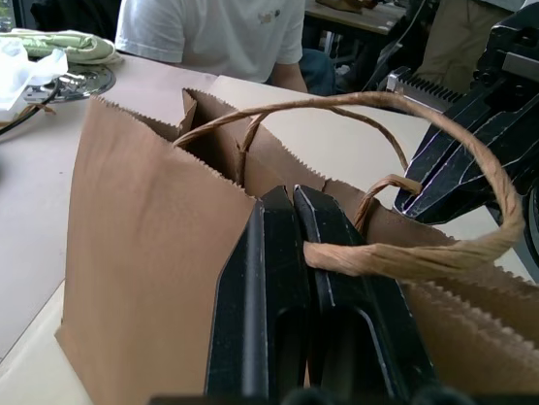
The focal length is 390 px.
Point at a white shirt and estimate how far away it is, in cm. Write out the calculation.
Pixel: (211, 3)
Edge pixels: (122, 3), (303, 16)
Apparent size = sqrt((303 - 122)**2 + (16 - 3)**2) = 181 px
Real size ~ 39.5 cm
Depth = focal length * real size / apparent size = 390 * 39.5 / 181 = 85.1 cm
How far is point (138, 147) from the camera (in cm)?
14.0
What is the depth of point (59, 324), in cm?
23.9
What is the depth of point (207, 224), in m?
0.110
